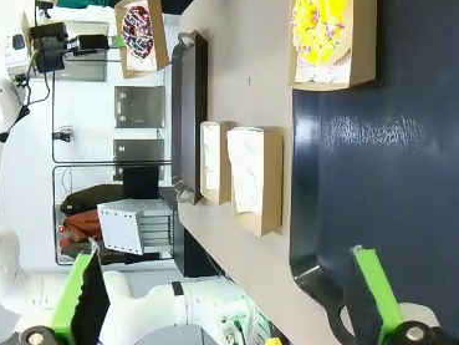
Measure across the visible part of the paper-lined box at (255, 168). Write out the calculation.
Actual span ≈ 14.7 cm
Opposite edges: (255, 128), (255, 233)
Span in the image = 233 - 128 = 105 px
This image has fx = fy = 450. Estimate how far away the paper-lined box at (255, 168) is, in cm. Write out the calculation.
Distance from the camera = focal length · actual span / span in the image = 450 · 14.7 / 105 = 63.0 cm
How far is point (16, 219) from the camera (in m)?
4.211
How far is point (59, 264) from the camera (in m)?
4.314
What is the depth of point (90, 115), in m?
4.394
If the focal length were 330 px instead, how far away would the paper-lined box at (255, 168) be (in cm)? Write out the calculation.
Distance from the camera = focal length · actual span / span in the image = 330 · 14.7 / 105 = 46.2 cm
